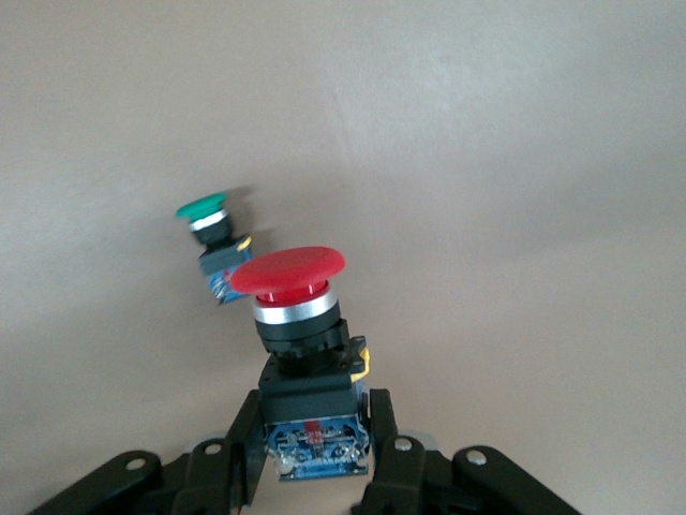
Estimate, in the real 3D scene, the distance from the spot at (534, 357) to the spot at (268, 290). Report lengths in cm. 30.5 cm
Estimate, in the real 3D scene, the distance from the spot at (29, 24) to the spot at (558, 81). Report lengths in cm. 38.0 cm
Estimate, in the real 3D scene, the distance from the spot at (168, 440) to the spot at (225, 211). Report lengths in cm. 22.9 cm
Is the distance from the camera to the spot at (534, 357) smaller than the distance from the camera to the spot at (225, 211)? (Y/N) N
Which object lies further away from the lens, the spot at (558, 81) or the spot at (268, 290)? the spot at (558, 81)
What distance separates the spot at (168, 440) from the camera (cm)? 38.4 cm
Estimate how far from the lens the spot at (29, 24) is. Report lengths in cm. 29.1 cm
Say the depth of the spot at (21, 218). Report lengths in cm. 32.8 cm
